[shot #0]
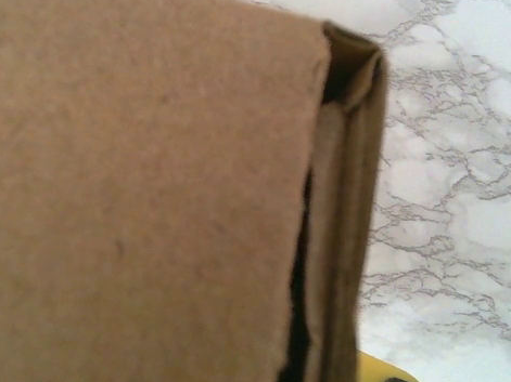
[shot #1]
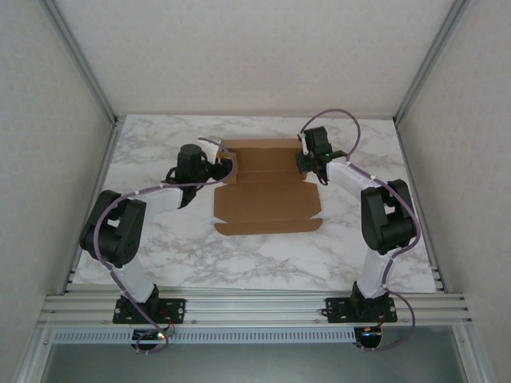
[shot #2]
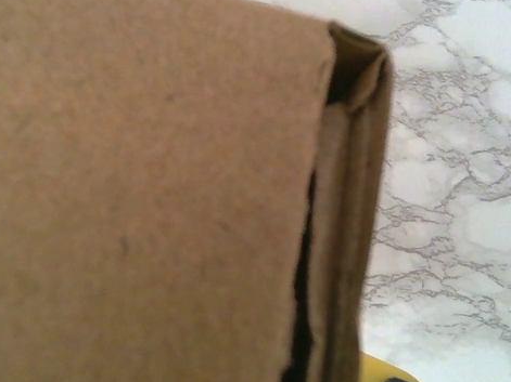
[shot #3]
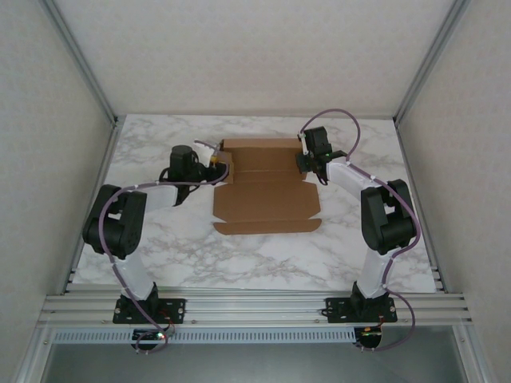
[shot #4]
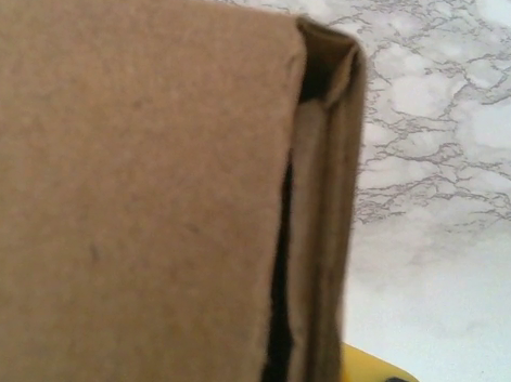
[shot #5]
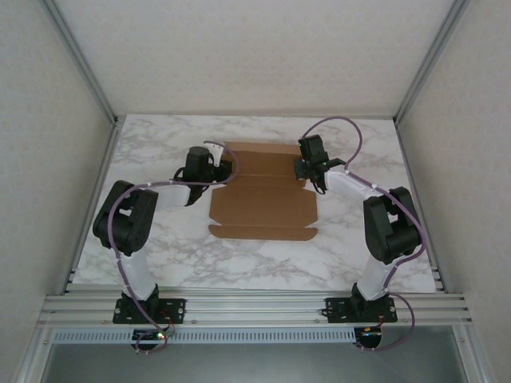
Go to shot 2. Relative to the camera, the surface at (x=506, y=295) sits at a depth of 20.3 cm.
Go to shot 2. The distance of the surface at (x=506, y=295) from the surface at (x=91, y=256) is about 20.7 cm.
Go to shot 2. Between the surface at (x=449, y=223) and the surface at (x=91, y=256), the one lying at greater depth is the surface at (x=449, y=223).
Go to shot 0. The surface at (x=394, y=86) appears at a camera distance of 21.8 cm.
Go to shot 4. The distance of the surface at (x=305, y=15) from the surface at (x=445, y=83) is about 7.9 cm.
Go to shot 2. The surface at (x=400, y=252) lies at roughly 19.9 cm from the camera.
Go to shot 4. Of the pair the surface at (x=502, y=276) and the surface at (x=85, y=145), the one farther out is the surface at (x=502, y=276).
